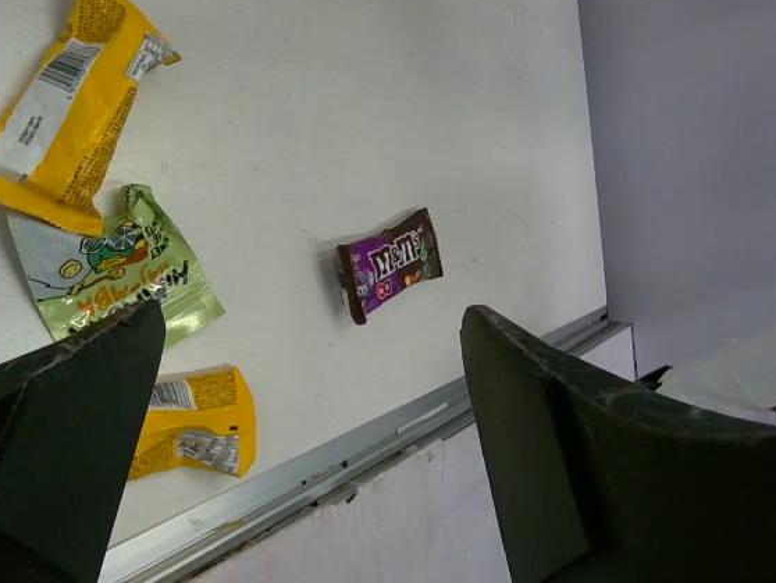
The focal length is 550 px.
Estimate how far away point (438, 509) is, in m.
0.479
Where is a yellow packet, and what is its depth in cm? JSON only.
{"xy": [41, 164], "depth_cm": 25.5}
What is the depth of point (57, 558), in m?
0.096
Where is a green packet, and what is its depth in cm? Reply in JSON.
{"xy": [84, 277], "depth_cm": 27.3}
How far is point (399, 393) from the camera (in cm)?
45.4
